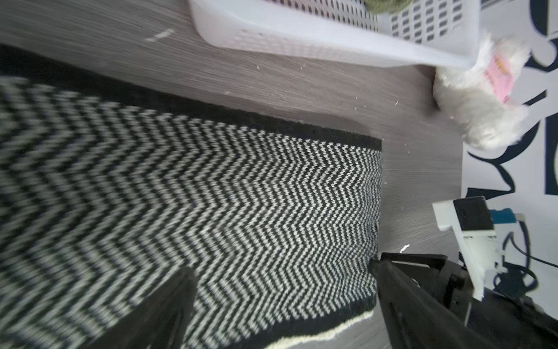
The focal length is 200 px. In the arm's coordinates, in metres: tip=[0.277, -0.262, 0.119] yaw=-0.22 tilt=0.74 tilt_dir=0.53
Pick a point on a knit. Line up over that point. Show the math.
Knit: pixel (211, 196)
Going straight down, the gripper lands at: (222, 230)
Gap right in the image ≈ -0.009 m
Gap up in the image ≈ 0.029 m
Image right, in the arm's axes = (cos(yaw), sin(yaw)) = (cos(-0.22), sin(-0.22)) = (0.976, -0.218)
Image up, in the arm's axes = (-sin(yaw), cos(yaw)) = (0.218, 0.976)
Move = gap right * image right + gap up * image up = -0.009 * (0.976, -0.218) + 0.029 * (0.218, 0.976) = (-0.002, 0.030) m
Target = tip + move = (0.277, -0.262) + (-0.002, 0.030) = (0.275, -0.232) m
Length of the move = sqrt((-0.002)^2 + 0.030^2) = 0.030 m
Lined up already (within 0.02 m)? 0.030 >= 0.02, so no
